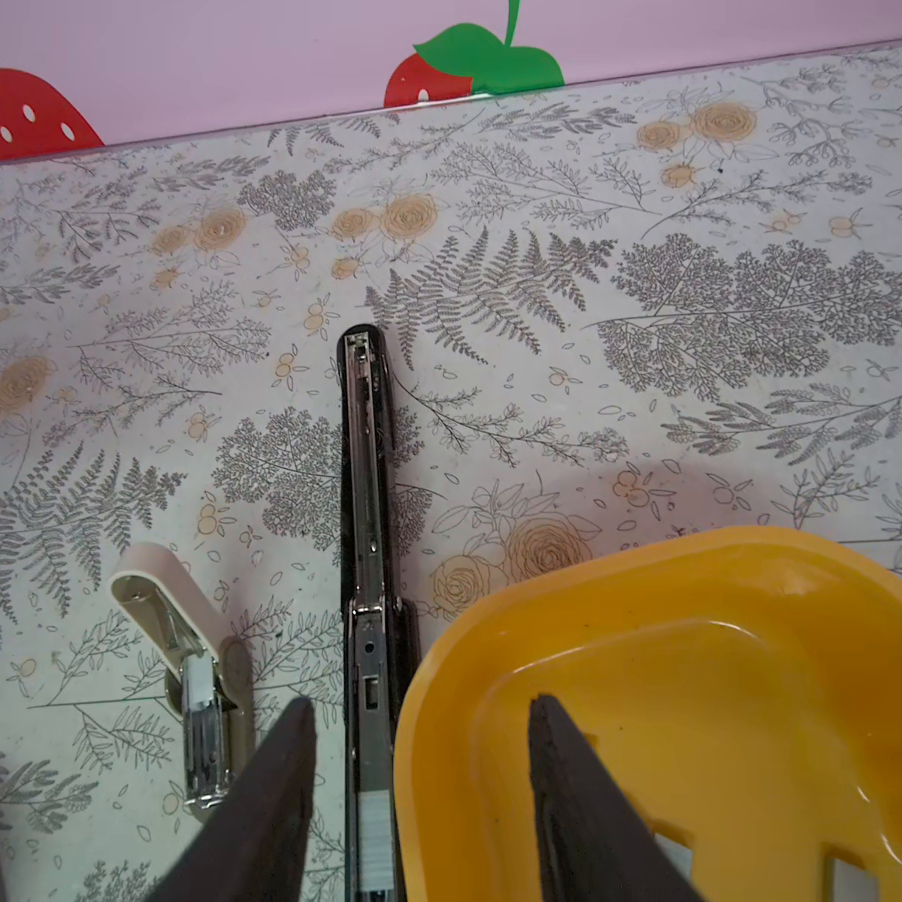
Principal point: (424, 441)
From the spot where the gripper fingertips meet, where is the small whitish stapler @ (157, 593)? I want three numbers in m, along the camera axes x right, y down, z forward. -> (-0.102, 0.006, 0.103)
